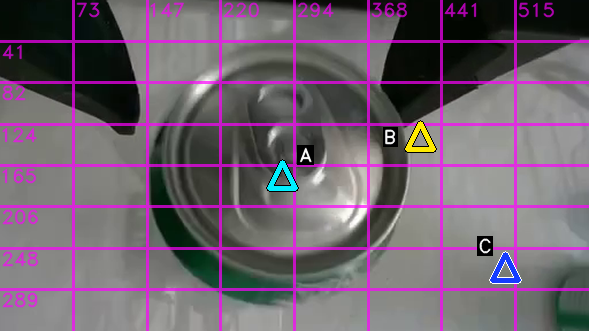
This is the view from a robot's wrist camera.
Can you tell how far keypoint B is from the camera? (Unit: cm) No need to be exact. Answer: 23 centimeters.
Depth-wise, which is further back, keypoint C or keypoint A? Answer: Keypoint C.
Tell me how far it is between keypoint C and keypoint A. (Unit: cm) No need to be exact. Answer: 19 centimeters.
